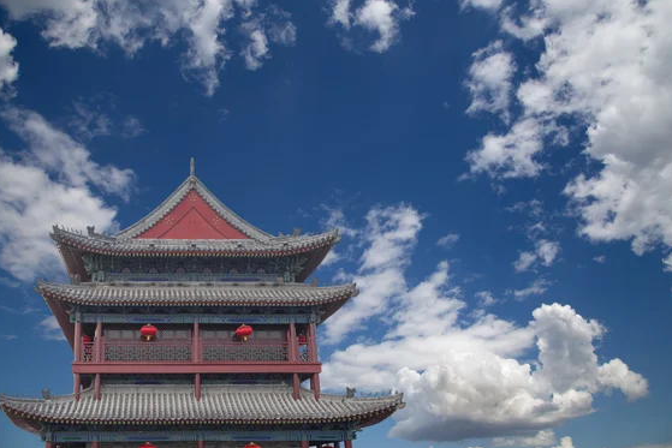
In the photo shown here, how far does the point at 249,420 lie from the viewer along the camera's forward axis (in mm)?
26051

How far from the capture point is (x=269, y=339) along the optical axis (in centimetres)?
3063

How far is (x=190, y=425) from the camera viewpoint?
26.5 metres

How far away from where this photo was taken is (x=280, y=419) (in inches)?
1032

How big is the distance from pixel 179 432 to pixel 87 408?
374 centimetres

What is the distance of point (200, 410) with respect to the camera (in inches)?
1057

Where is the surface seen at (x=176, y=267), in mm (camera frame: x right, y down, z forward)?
(-7579, 2053, 31535)

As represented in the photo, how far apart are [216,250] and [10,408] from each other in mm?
10566

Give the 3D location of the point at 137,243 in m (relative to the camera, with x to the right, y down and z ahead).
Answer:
(-9.41, 0.91, 31.54)

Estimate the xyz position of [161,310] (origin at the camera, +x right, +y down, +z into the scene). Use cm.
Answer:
(-773, 384, 2950)

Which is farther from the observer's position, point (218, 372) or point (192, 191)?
point (192, 191)

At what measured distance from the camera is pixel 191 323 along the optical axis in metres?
29.6

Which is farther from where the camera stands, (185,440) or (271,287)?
(271,287)

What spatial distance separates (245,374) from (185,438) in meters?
3.95

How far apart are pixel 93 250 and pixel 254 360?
8771 millimetres

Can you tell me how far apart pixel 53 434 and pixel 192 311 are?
7.29 metres

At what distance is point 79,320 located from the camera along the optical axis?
2886 cm

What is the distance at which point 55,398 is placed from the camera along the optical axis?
26.4 metres

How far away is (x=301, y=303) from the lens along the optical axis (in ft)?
98.1

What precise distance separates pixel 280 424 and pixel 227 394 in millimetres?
2999

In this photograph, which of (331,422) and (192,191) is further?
(192,191)
